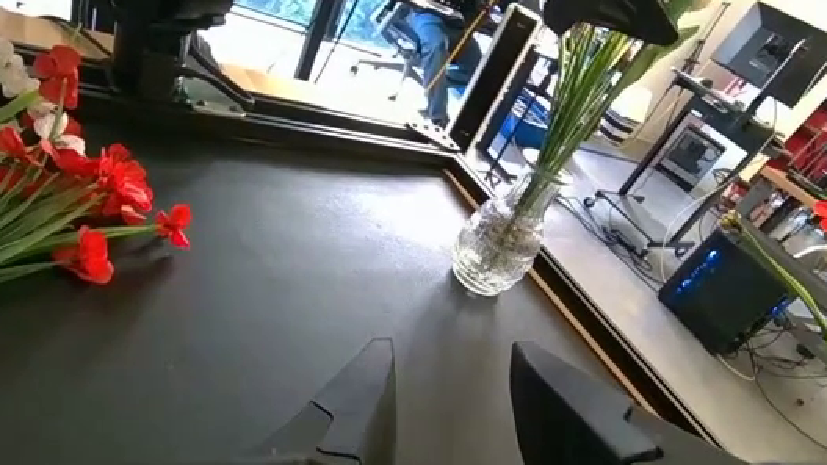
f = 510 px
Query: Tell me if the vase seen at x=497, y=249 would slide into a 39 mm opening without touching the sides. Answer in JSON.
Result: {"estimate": false}
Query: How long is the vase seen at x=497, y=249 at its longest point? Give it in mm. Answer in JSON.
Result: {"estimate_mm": 122}
